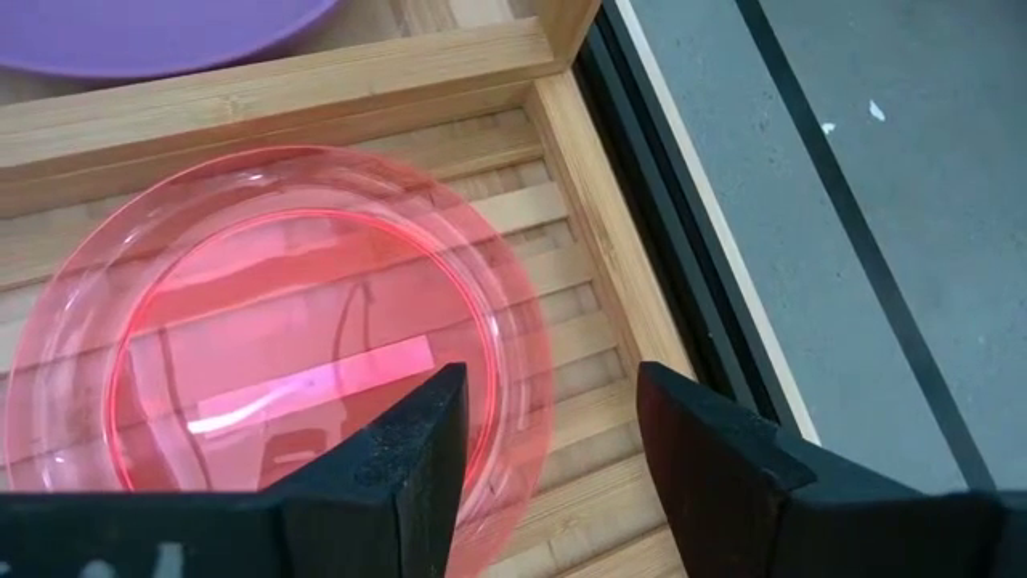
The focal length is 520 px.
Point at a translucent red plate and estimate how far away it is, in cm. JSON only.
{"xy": [297, 275], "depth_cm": 17.8}
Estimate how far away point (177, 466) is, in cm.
15.9
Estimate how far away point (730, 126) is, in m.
1.263
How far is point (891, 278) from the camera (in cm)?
125.5
